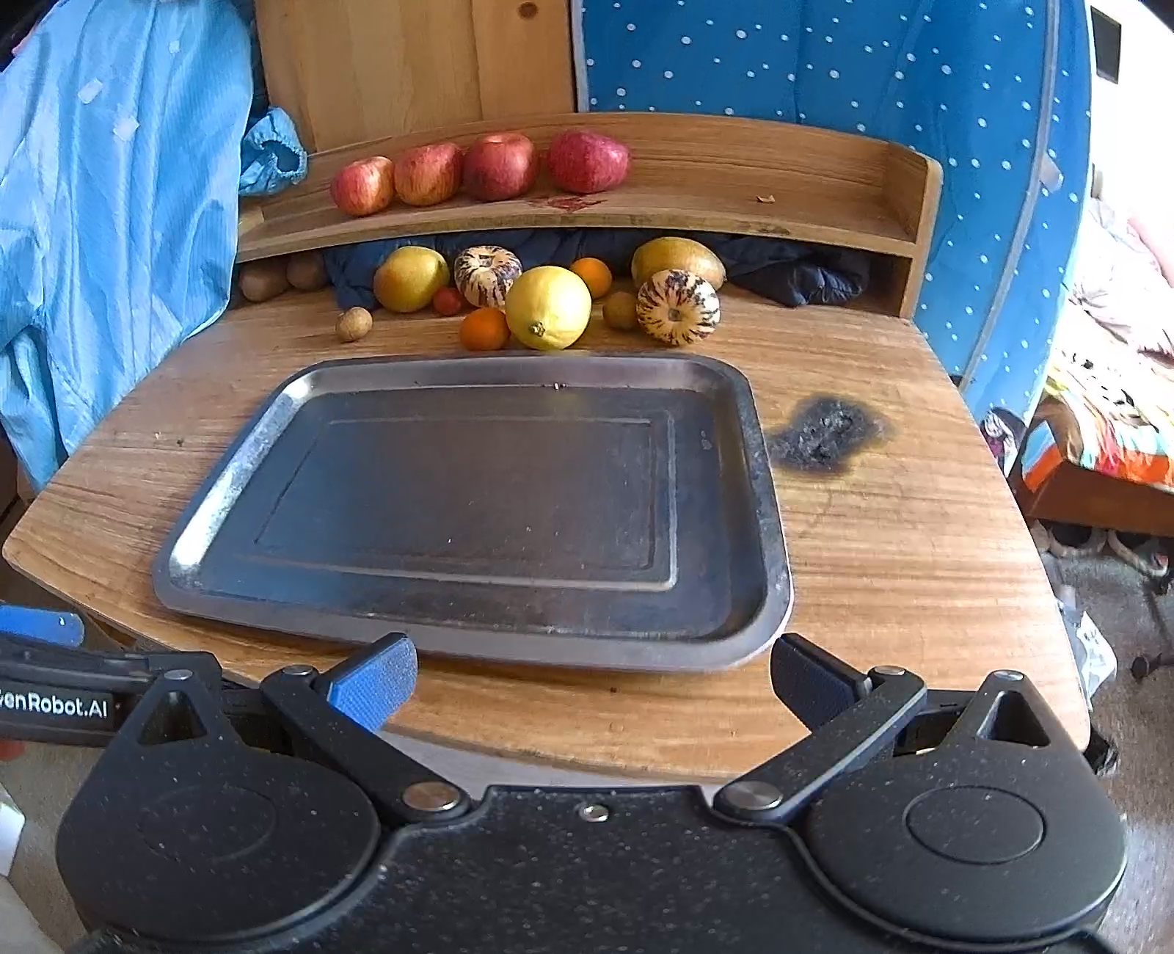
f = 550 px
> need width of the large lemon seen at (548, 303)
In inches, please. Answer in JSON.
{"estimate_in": 2.2}
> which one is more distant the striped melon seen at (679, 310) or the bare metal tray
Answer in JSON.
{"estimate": "striped melon"}
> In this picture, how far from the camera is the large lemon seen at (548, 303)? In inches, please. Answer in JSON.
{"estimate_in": 12.6}
